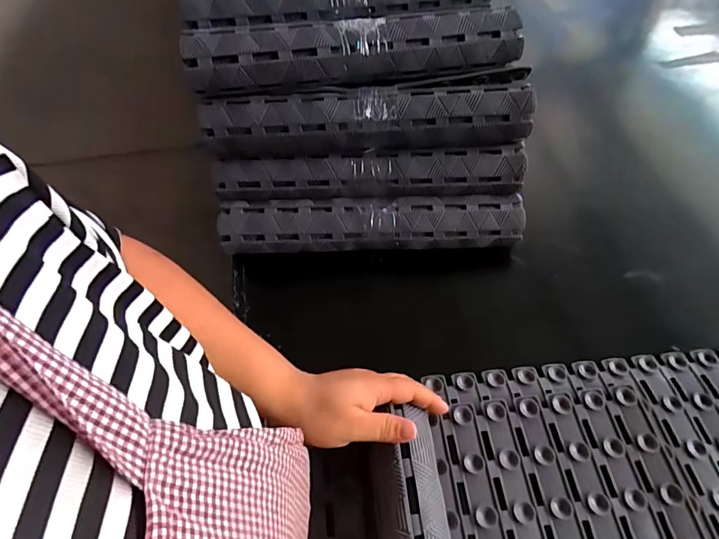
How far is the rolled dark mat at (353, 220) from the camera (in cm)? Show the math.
Edges: (216, 229), (526, 220)
Real size ≈ 41.2 cm
Size in the image = √((526 − 216)² + (229 − 220)²) = 310 px
Focal length ≈ 440 px
Distance = focal length × real size ÷ size in the image = 440 × 41.2 ÷ 310 = 58.5 cm
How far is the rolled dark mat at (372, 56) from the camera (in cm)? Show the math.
Edges: (185, 65), (521, 37)
Real size ≈ 40.0 cm
Size in the image = √((521 − 185)² + (65 − 37)²) = 337 px
Distance = focal length × real size ÷ size in the image = 440 × 40.0 ÷ 337 = 52.2 cm
